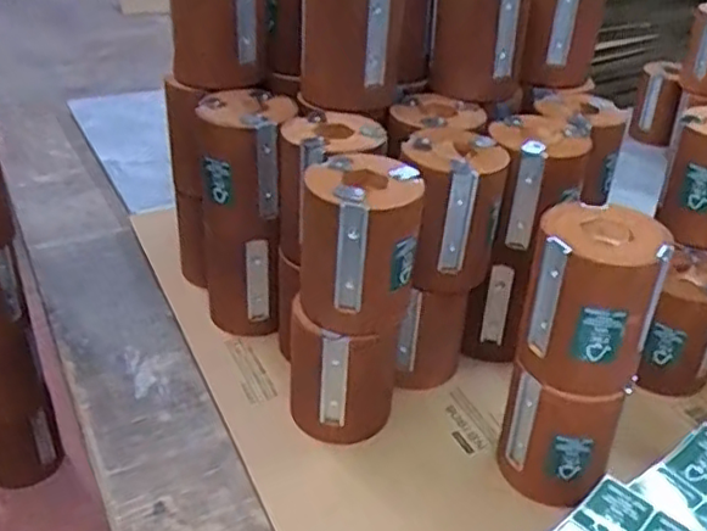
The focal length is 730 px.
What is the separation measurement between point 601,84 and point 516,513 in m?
0.841

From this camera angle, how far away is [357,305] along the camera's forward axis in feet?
1.624

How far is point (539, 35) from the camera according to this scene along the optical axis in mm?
646

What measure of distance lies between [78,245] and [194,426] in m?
0.325

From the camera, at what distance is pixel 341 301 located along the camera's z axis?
497 millimetres

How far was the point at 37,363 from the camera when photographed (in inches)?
29.99

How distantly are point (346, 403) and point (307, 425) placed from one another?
1.38 inches

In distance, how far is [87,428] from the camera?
58.1 centimetres

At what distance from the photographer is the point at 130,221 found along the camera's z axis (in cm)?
85.2

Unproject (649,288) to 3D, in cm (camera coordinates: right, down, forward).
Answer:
(17.5, 1.3, 42.6)

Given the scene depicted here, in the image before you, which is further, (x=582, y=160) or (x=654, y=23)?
(x=654, y=23)

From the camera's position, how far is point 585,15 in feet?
2.155

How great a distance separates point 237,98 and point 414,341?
250 millimetres

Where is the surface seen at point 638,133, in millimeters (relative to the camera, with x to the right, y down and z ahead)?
(428, -198, 1086)

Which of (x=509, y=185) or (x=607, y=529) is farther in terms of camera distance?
(x=509, y=185)

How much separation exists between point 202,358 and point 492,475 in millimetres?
272

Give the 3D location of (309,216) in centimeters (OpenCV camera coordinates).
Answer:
(-3.1, -3.5, 51.7)

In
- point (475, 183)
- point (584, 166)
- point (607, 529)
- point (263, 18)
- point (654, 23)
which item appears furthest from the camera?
point (654, 23)

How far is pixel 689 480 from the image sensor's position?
1.507 ft

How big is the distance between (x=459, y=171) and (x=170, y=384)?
309 mm

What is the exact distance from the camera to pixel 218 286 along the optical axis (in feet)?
2.217

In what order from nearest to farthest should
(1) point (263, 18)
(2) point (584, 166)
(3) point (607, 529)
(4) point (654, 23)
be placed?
(3) point (607, 529) < (2) point (584, 166) < (1) point (263, 18) < (4) point (654, 23)

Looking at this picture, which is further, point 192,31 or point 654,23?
point 654,23
